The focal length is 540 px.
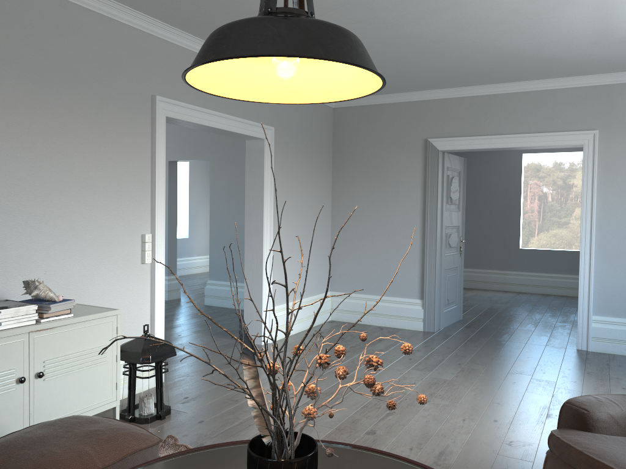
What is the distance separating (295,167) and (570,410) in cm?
414

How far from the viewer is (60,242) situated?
11.2 ft

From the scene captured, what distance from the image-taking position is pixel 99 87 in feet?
11.9

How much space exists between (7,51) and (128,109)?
90cm

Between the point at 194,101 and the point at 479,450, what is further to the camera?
the point at 194,101

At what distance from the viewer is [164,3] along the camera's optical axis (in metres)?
3.65

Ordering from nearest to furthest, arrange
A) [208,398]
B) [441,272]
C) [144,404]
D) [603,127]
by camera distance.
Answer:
[144,404] → [208,398] → [603,127] → [441,272]

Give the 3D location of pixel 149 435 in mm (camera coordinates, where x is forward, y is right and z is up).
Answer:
(2262, -682, -853)

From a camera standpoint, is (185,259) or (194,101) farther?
(185,259)

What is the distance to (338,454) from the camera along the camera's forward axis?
1925 millimetres

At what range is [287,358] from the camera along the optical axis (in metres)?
4.96

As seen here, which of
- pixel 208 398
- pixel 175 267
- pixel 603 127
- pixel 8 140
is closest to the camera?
pixel 8 140

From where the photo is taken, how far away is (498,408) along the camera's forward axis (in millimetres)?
3778

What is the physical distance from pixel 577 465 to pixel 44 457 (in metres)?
1.99

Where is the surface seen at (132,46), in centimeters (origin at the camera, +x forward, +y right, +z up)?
(387, -129, 132)

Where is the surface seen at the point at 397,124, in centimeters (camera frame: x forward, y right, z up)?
(635, 99, 125)

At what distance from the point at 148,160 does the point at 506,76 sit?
3612mm

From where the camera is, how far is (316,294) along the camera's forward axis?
650 centimetres

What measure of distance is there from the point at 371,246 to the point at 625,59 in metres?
3.19

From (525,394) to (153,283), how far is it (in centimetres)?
292

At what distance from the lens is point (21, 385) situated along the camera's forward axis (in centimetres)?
265

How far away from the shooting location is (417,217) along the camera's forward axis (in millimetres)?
6266

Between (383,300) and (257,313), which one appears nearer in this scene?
(257,313)
